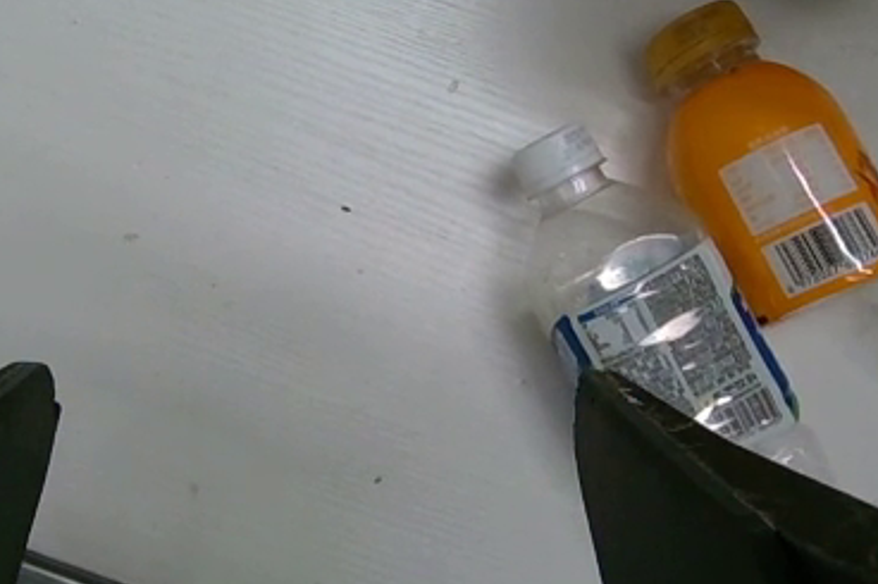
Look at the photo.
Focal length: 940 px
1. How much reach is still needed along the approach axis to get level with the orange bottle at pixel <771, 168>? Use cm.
15.2 centimetres
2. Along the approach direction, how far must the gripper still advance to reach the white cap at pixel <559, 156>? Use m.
0.166 metres
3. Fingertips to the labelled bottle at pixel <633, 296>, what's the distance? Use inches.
7.8 inches
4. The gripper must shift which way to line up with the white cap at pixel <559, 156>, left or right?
right
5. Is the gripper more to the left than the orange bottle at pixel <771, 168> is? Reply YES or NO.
YES
